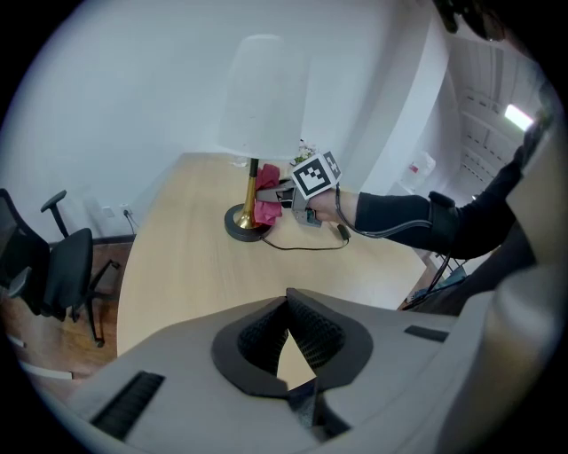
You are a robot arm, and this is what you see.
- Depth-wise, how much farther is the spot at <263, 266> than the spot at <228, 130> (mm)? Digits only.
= 134
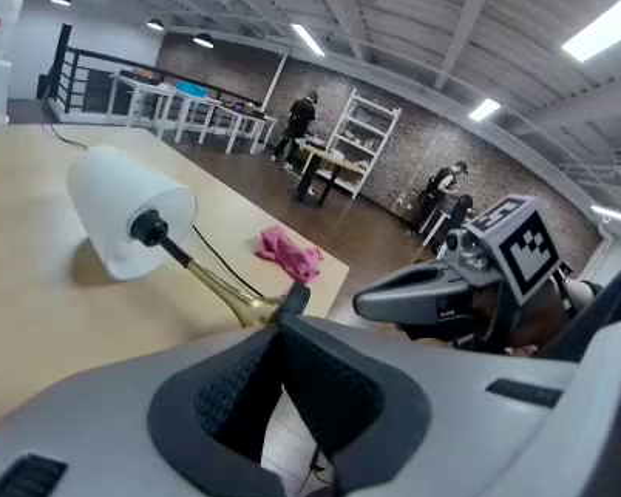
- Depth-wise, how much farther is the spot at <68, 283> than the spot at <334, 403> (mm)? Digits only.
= 141
